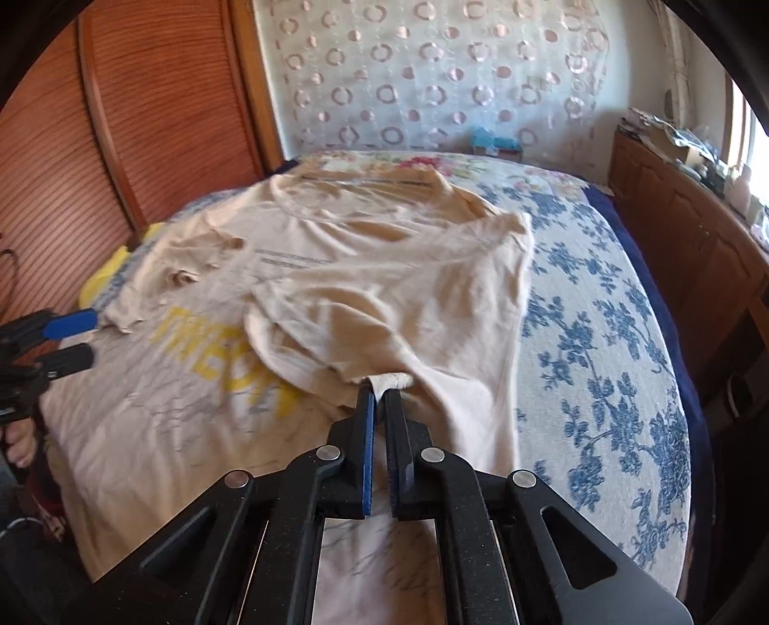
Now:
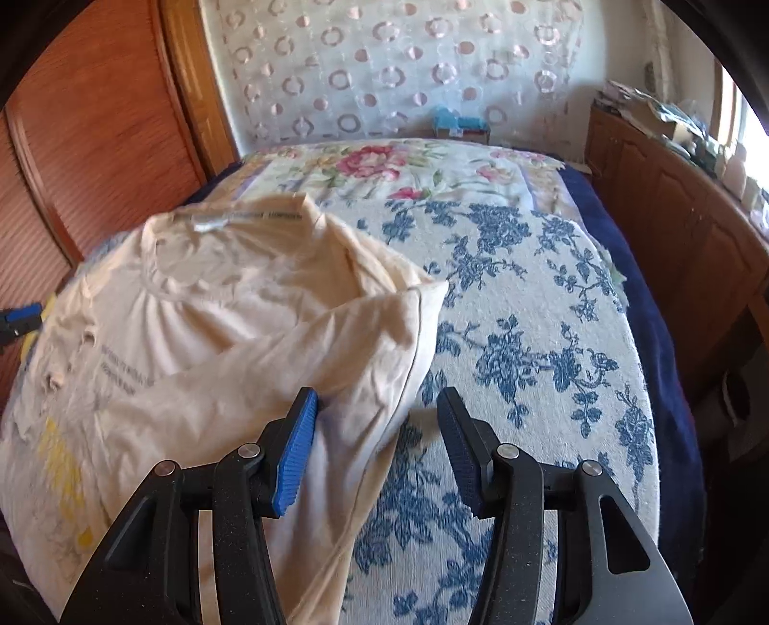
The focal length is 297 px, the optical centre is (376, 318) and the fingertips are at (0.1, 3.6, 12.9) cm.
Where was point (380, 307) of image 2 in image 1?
[504, 219]
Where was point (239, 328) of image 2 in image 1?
[409, 230]
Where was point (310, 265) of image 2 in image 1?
[444, 209]
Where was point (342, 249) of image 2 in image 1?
[466, 202]
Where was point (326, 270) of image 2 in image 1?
[457, 212]
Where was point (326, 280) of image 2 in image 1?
[458, 215]
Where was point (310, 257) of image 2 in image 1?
[443, 205]
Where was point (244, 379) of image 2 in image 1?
[427, 248]
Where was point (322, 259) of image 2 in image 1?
[452, 207]
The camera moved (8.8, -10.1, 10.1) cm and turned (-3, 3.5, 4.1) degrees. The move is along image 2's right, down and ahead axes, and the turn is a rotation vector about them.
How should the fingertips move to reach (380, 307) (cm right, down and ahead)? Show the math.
Match in image 1: (504, 219)
Lens distortion: too large to triangulate
Depth ≈ 13.4 cm
Right of the camera = (x - centre x) · depth / focal length = (380 - 376) · 13.4 / 297 = 0.2 cm
Down from the camera = (y - centre y) · depth / focal length = (307 - 318) · 13.4 / 297 = -0.5 cm
Offset = (right, down, depth) - fingertips = (0.2, -0.5, 13.4) - (0.1, 3.6, 12.9) = (0.1, -4.1, 0.5) cm
Between the fingers? no
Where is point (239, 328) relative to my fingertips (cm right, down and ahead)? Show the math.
Match in image 1: (409, 230)
Lens distortion: too large to triangulate
Depth ≈ 15.7 cm
Right of the camera ≈ -7.8 cm
Down from the camera ≈ 0.6 cm
Offset = (right, down, depth) - fingertips = (-7.8, 0.6, 15.7) - (0.1, 3.6, 12.9) = (-7.9, -3.0, 2.8) cm
Between the fingers? no
